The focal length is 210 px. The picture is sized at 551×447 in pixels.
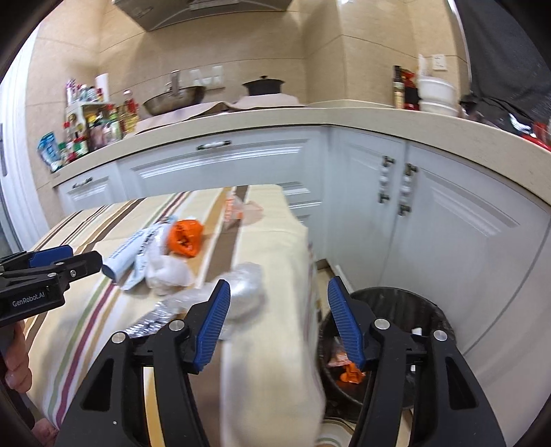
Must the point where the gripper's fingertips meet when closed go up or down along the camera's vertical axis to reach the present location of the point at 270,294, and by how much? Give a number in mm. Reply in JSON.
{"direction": "down", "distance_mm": 23}

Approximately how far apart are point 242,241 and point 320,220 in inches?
26.58

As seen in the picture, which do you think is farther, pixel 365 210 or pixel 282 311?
pixel 365 210

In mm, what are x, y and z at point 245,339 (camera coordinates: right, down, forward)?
(-26, 87, 151)

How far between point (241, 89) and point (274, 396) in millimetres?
1321

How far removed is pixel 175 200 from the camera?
436 mm

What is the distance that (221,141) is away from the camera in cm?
64.4

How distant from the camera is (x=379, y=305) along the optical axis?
398 mm

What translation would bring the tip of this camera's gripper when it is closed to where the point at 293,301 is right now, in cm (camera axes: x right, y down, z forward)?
(1.2, 2.8, 5.6)

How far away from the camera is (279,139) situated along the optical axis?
694 mm

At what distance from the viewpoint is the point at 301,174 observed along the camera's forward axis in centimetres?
78.3

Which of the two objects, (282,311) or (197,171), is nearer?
(282,311)

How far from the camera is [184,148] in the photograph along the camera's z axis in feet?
2.082

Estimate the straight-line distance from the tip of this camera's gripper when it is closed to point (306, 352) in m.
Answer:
0.063

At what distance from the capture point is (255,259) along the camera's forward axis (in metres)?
0.240

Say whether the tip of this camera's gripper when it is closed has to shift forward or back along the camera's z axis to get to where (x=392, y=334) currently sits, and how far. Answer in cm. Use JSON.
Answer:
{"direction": "back", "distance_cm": 6.2}

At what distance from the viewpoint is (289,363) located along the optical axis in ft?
0.432

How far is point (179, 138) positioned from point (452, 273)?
0.825m

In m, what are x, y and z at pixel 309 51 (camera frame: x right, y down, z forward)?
(0.177, -1.034, 0.876)

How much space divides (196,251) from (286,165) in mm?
577

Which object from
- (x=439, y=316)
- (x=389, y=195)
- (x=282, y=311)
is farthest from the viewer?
(x=389, y=195)

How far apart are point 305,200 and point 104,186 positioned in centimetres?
82.6

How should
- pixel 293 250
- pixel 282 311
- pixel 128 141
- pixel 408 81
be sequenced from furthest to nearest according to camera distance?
pixel 408 81
pixel 128 141
pixel 293 250
pixel 282 311

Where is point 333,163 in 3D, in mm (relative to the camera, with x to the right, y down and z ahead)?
(205, -253, 744)

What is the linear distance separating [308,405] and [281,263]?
0.152 metres

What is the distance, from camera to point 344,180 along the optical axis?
27.32 inches

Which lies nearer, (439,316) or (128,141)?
(439,316)
